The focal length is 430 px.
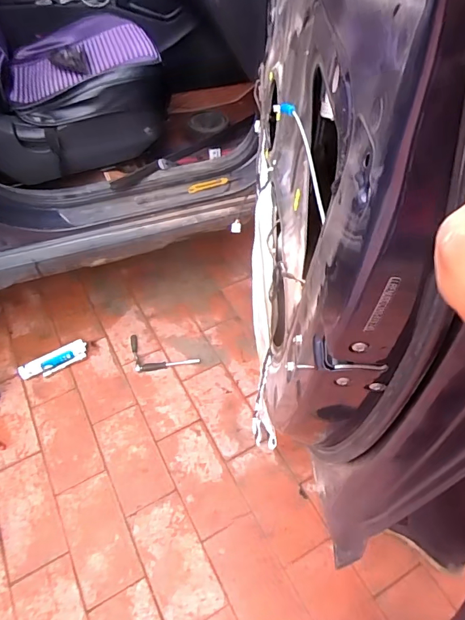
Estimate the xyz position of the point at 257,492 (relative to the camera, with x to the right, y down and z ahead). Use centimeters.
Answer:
(7.0, 50.6, 118.0)

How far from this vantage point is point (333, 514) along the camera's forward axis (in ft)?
2.028

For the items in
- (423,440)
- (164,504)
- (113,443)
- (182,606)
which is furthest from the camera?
(113,443)

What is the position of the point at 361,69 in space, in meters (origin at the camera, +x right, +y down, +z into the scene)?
(0.083, -0.155, 0.273)

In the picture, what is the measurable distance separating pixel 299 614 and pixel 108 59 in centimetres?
163.5

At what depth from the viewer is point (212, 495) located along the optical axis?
1.181 metres

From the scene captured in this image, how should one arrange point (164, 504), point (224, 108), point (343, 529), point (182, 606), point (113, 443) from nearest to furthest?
point (343, 529)
point (182, 606)
point (164, 504)
point (113, 443)
point (224, 108)

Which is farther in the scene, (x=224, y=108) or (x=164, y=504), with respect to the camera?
(x=224, y=108)

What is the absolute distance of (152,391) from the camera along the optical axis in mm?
1383

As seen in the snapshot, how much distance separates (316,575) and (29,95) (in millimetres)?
1572

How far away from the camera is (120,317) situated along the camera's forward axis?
5.193 feet

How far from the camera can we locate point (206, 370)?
1.435m

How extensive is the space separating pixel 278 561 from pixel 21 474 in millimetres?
764

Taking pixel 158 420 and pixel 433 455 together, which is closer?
pixel 433 455

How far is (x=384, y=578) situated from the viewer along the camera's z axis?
1.042 m

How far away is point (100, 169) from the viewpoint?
134.6cm

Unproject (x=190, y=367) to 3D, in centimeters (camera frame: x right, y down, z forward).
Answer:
(-14.3, 19.5, 144.2)

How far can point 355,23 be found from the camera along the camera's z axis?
0.913ft

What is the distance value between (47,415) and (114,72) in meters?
1.040

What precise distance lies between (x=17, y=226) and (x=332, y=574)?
1.227 meters

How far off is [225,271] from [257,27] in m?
0.810

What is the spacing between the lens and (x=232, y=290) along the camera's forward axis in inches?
64.00

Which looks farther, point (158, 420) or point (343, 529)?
point (158, 420)
